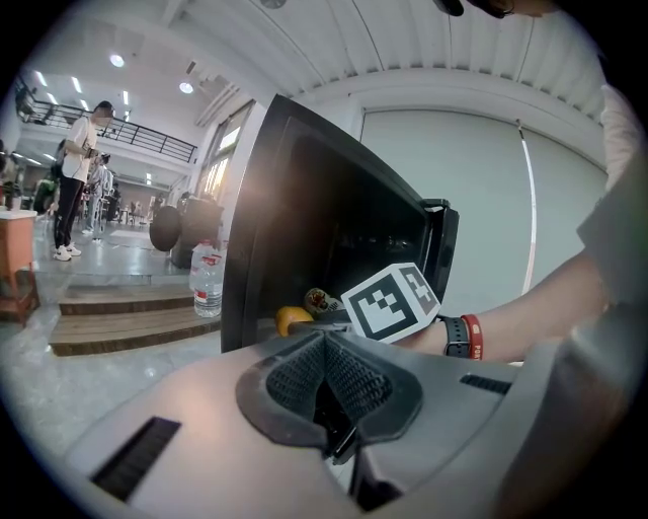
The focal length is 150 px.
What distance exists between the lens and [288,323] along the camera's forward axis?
0.790ft

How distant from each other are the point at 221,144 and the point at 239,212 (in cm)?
643.4

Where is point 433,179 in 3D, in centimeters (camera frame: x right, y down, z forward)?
(105.9, -73.5, 118.5)

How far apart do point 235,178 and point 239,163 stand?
0.320 meters

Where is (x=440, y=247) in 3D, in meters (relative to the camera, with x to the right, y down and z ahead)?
(0.273, -0.021, 0.304)

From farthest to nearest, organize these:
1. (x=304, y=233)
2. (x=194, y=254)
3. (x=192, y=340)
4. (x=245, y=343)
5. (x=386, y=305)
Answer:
(x=194, y=254) → (x=192, y=340) → (x=304, y=233) → (x=245, y=343) → (x=386, y=305)

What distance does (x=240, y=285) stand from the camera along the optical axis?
0.142 m

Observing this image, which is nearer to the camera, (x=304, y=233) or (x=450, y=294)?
(x=304, y=233)

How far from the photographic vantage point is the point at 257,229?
141 mm

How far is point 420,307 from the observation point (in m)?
0.118

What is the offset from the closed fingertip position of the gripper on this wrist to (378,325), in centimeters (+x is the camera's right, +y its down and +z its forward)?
(4.4, 1.1, 2.2)

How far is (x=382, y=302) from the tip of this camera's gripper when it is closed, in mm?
56

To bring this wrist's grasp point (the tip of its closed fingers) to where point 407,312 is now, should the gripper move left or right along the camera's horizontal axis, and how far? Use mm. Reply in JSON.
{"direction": "right", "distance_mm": 67}

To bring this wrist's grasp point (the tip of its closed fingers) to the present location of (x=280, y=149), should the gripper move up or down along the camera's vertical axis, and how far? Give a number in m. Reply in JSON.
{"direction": "up", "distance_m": 0.164}

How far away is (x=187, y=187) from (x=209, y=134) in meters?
2.475

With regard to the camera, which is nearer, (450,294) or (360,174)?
(360,174)

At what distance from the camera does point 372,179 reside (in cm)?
22.0

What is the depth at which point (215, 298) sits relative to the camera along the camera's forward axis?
1.189m

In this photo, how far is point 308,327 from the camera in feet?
0.645

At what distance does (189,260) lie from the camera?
1634 mm

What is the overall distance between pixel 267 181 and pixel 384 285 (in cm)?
15.2

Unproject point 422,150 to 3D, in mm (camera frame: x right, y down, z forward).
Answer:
(1026, -1094, 1224)

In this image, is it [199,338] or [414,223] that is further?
[199,338]

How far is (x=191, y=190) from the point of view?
4.441m

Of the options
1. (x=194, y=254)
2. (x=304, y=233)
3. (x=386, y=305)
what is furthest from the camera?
(x=194, y=254)

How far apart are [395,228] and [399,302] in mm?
284

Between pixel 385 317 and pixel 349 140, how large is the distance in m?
0.216
